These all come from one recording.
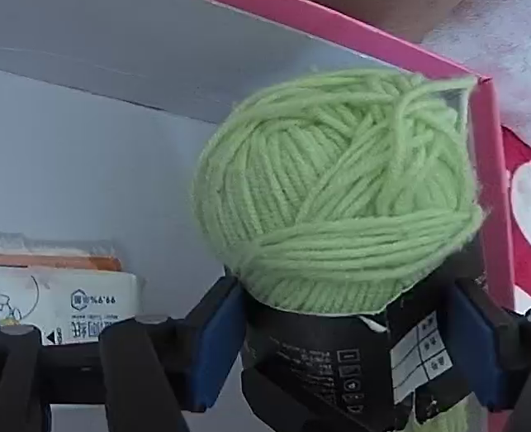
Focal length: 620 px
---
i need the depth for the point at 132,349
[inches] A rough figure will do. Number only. 4
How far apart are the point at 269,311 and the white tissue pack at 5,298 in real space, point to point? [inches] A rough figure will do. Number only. 3
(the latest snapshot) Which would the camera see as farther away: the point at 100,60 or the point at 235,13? point at 100,60
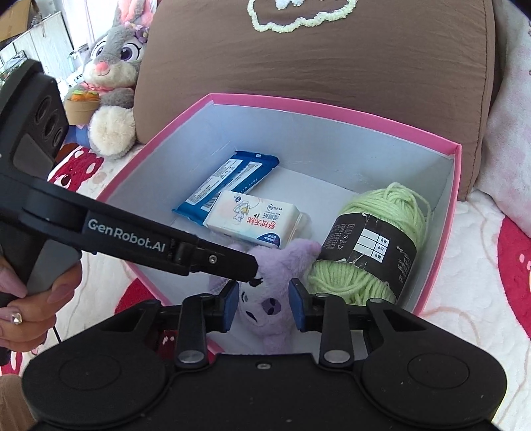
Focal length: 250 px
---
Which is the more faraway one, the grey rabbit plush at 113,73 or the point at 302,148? grey rabbit plush at 113,73
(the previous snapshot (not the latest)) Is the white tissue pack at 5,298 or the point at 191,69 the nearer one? white tissue pack at 5,298
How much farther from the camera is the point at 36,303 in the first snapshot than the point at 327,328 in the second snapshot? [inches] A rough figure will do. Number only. 4
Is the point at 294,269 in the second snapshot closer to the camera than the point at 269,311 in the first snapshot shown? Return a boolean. False
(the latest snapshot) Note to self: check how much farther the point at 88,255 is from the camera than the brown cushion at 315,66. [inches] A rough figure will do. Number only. 5
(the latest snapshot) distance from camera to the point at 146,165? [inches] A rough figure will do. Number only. 10
